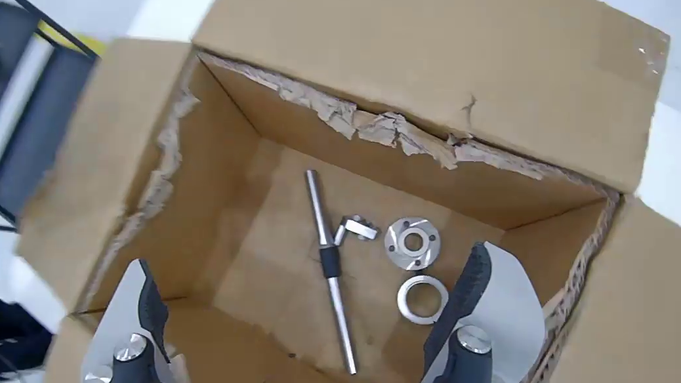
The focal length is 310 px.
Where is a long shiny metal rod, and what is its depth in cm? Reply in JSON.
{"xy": [324, 235], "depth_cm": 34.3}
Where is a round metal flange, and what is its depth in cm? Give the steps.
Location: (409, 259)
Endpoints: (384, 243), (439, 243)
Size in the image = 439 − 384 = 55 px
Actual size ≈ 5.7 cm
Depth = focal length × actual size ÷ size in the image = 310 × 5.7 ÷ 55 = 32.1 cm
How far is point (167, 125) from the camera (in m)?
0.241
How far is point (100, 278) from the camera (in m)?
0.241
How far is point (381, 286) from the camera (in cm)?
34.1
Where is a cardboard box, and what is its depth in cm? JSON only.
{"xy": [481, 100], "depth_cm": 18.3}
